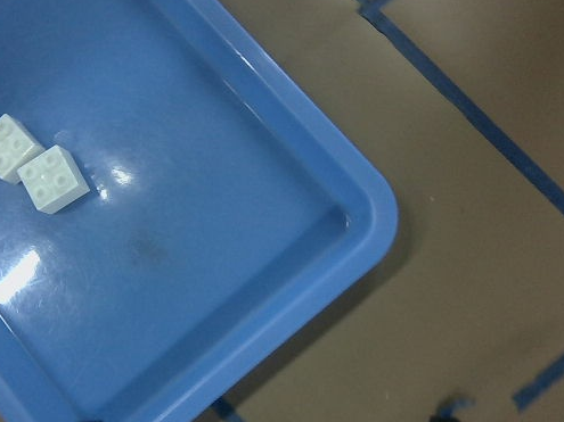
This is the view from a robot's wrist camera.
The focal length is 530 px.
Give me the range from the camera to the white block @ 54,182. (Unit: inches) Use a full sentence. In camera coordinates, the white block @ 54,182 has a depth of 13 inches.
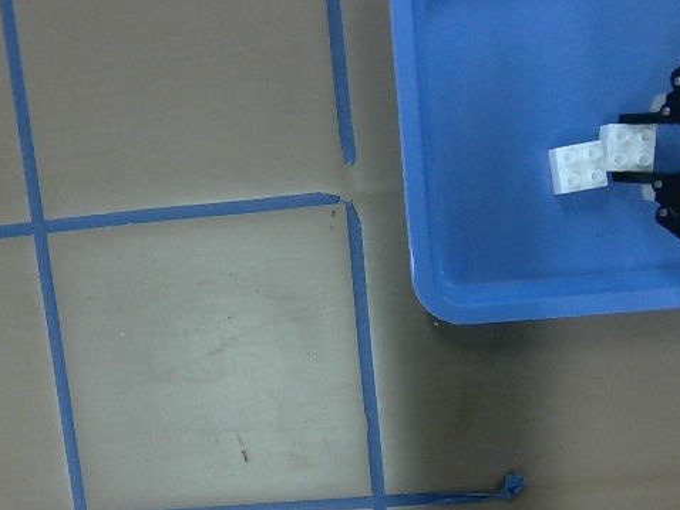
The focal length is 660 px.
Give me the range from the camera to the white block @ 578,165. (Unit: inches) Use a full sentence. In camera coordinates, the white block @ 578,165 has a depth of 18 inches.
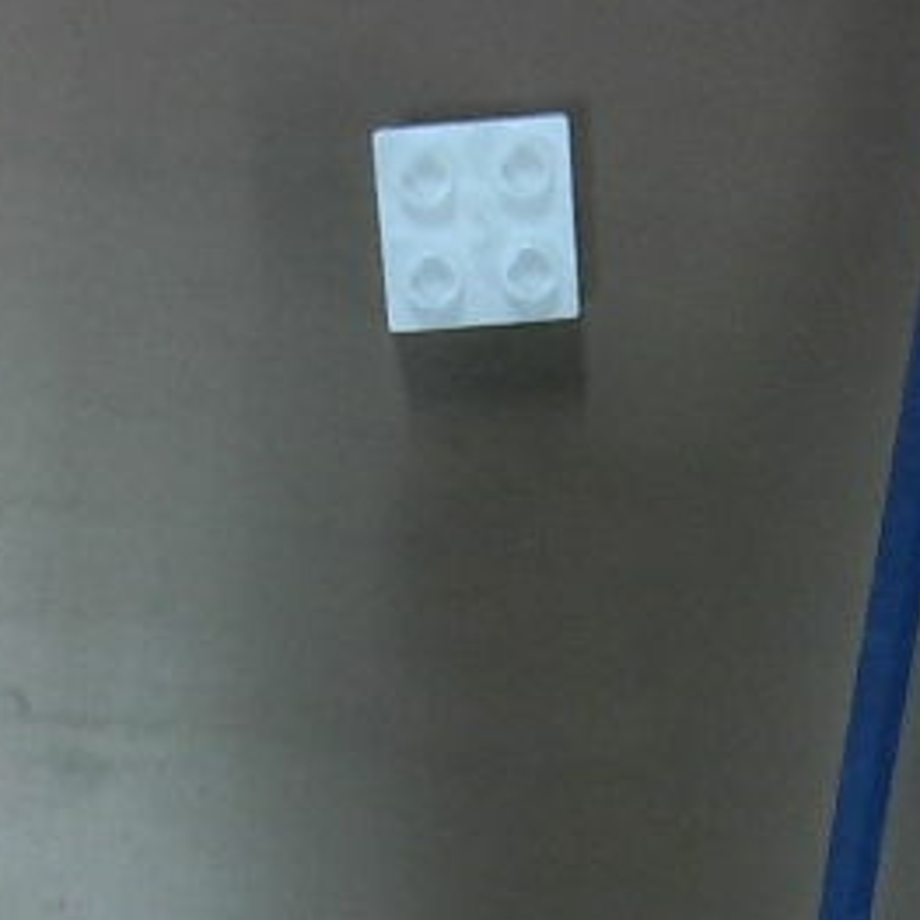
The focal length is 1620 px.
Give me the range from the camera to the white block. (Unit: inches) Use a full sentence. In camera coordinates, the white block has a depth of 11 inches.
